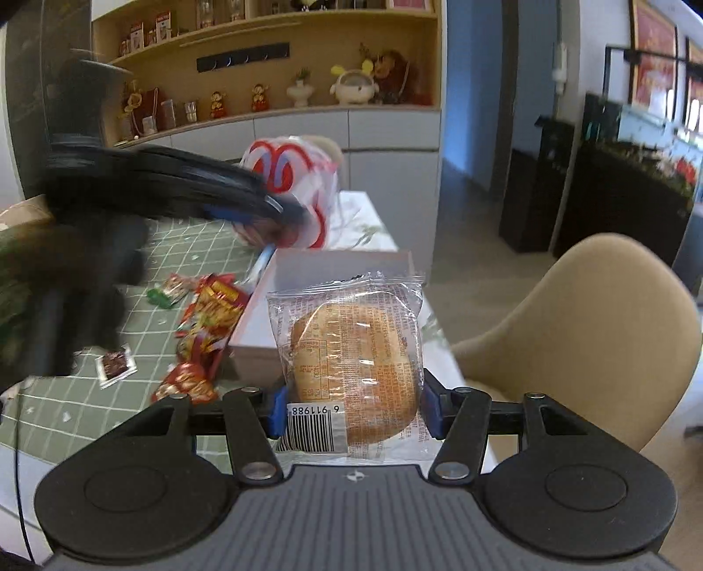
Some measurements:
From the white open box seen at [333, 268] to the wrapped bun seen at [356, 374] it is 15 inches.
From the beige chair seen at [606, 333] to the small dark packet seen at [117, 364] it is 30 inches.
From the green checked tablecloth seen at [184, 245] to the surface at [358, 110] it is 41 inches.
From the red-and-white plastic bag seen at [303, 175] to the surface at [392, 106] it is 43 inches.
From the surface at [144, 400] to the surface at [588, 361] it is 27 inches.
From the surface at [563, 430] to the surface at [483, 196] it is 134 inches.
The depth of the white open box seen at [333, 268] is 19 inches.
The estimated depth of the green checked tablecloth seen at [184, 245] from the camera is 25 inches.
